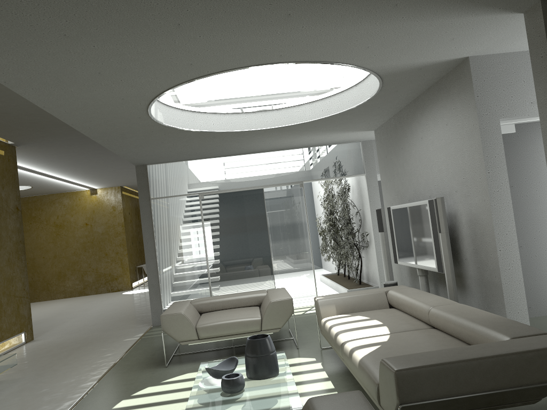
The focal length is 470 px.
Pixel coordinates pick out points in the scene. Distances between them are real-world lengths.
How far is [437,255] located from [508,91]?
175cm

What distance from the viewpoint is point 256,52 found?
3586 mm

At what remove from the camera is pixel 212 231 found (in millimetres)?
7978

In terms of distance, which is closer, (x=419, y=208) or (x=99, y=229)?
(x=419, y=208)

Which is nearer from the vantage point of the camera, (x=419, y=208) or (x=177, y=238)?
(x=419, y=208)

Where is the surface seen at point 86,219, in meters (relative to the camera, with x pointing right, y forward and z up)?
(-5.88, 14.89, -0.44)

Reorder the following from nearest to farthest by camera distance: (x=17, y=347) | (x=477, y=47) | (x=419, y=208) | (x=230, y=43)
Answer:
(x=230, y=43) < (x=477, y=47) < (x=419, y=208) < (x=17, y=347)

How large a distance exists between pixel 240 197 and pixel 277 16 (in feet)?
16.9

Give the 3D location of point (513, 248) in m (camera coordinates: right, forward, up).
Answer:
(2.14, 4.22, -0.39)

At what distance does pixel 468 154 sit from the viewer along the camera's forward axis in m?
4.52

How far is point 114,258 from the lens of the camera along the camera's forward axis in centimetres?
1487

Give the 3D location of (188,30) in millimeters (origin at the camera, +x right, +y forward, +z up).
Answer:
(-547, 3061, 1131)

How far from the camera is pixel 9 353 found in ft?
23.2

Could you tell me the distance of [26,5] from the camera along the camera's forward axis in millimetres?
2520

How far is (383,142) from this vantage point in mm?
7055

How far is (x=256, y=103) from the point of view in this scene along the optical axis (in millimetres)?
6031

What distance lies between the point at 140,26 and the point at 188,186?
521 cm

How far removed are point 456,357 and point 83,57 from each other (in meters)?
3.03

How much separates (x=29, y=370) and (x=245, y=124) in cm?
409

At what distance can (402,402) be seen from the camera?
2.40 meters

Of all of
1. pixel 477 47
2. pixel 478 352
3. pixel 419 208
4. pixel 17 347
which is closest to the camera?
pixel 478 352

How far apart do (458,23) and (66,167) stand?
944cm

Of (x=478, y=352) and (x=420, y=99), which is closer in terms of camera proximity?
(x=478, y=352)
